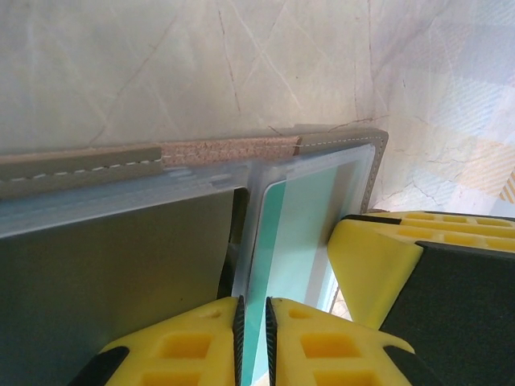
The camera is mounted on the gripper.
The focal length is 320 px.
Prompt: To grab the teal card located at (302, 217), do I steer left or right?
Response: Right

Prompt: How far in front of the tool tip does the teal card located at (302, 217) sit along the tool axis, ignoring sideways offset?
Response: ~2.1 centimeters

Prompt: In the wrist cam, what up/down offset separates the end effector's pointing axis from the teal card located at (302, 217)?
Response: Up: 2.1 centimeters

